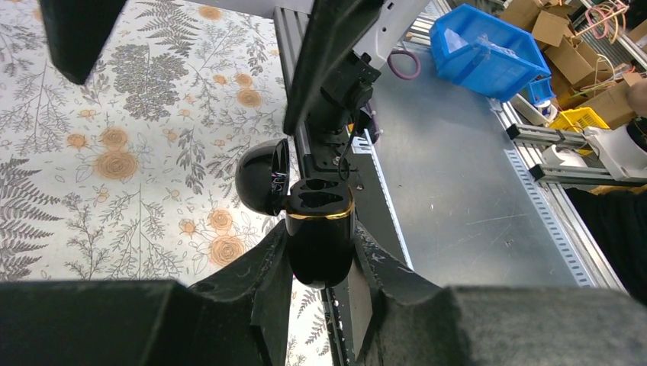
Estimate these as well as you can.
1. Tell me if the spot at column 134, row 86 is nearer to the camera than 20 cm. Write 1 for yes and 0 for no.
0
2. Tell me how far into the scene the spot at column 87, row 160 sits, measured from the camera. Answer in centimeters.
39 cm.
3. Can you tell how far the spot at column 46, row 78 is from the camera (centimeters)?
42 cm.
